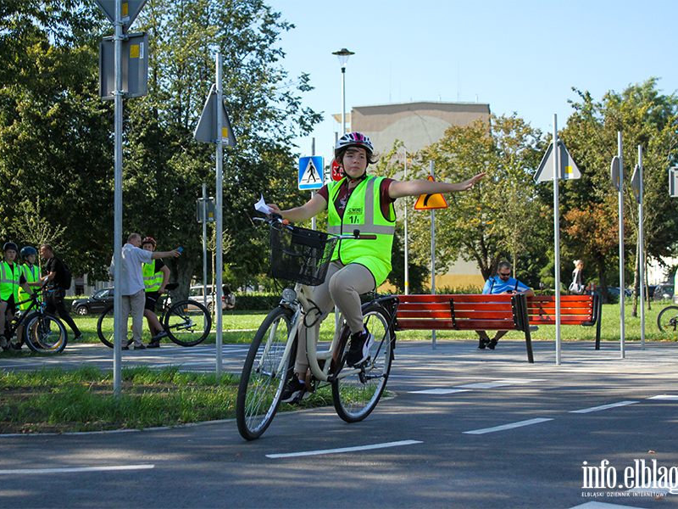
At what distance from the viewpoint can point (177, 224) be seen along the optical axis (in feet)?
115

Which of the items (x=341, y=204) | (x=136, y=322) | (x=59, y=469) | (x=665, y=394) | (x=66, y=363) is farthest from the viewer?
(x=136, y=322)

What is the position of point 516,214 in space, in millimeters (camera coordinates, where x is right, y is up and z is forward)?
(9879, 2241, 42774)

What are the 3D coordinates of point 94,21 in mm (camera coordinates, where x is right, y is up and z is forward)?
(-5809, 5526, 18202)

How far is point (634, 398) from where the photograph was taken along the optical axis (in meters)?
7.17

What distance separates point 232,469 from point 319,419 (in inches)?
74.4

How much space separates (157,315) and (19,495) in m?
11.1

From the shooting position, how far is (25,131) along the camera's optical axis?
1340 inches

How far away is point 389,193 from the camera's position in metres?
5.75

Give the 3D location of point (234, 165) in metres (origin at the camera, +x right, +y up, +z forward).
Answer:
(-4.74, 4.05, 34.72)

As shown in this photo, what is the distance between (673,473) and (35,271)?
1210 cm

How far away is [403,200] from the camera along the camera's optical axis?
47210mm

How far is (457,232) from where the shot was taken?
49.0 m

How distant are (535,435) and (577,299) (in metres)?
7.07

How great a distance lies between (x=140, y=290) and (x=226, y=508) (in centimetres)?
1038

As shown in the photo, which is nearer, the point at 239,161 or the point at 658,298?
the point at 239,161

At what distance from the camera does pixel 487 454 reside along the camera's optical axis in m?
4.69

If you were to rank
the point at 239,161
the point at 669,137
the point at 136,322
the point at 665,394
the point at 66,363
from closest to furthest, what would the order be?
1. the point at 665,394
2. the point at 66,363
3. the point at 136,322
4. the point at 669,137
5. the point at 239,161

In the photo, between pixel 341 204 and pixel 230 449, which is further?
pixel 341 204

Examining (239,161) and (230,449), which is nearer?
(230,449)

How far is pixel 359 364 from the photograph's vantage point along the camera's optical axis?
597cm

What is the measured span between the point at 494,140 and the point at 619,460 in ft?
153

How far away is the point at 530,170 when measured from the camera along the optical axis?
48.5 metres
